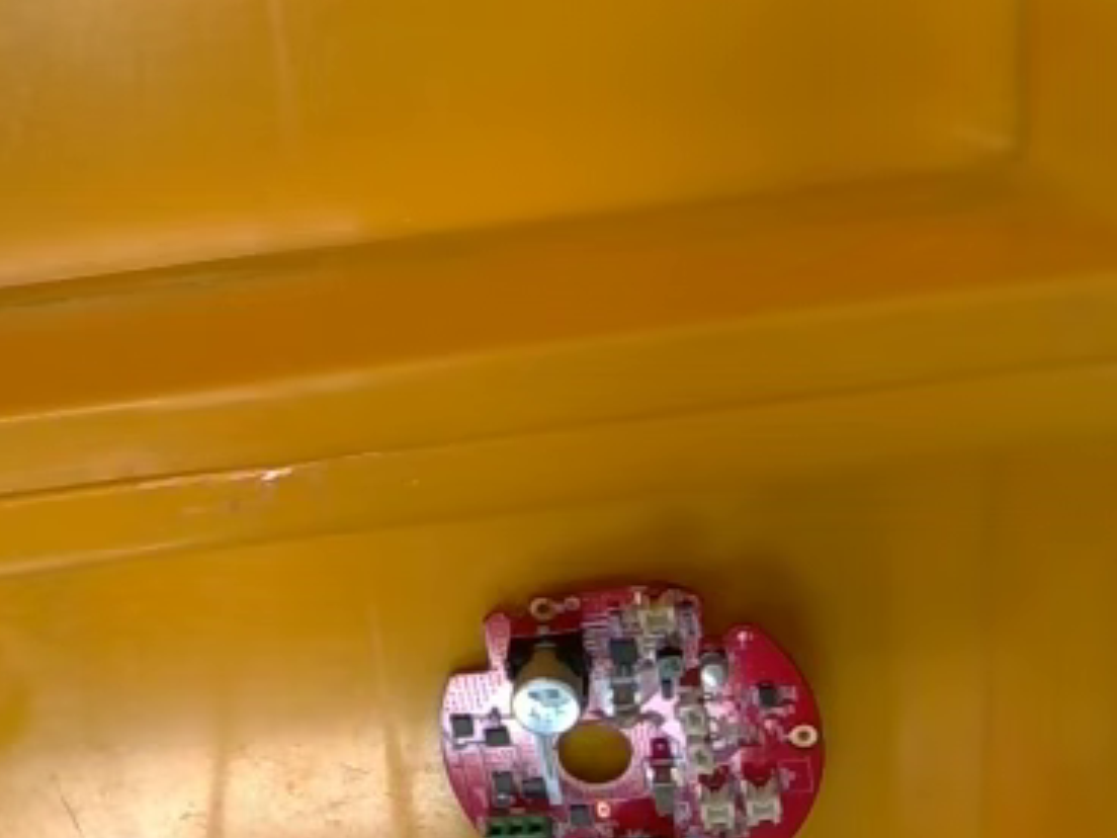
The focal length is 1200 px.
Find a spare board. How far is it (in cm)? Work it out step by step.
Position in the image: (629, 763)
Edge pixels: (450, 686), (808, 811)
Apparent size = √((808 − 450)² + (811 − 686)²) = 379 px
Actual size ≈ 9.2 cm
Distance from the camera = focal length × actual size ÷ apparent size = 1200 × 9.2 ÷ 379 = 29.1 cm
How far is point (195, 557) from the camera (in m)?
0.28
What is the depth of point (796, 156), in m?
0.25
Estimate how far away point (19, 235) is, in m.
0.25
